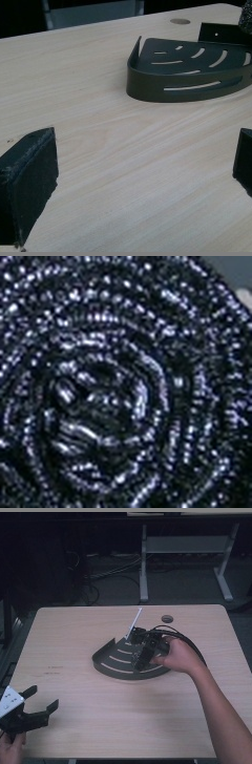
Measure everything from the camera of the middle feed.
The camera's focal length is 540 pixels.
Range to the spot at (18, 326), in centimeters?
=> ~8.0 centimeters
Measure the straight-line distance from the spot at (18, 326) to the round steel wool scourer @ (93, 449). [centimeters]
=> ~2.1 centimeters
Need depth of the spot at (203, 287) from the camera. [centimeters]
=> ~8.4 centimeters
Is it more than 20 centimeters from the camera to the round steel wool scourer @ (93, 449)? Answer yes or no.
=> no
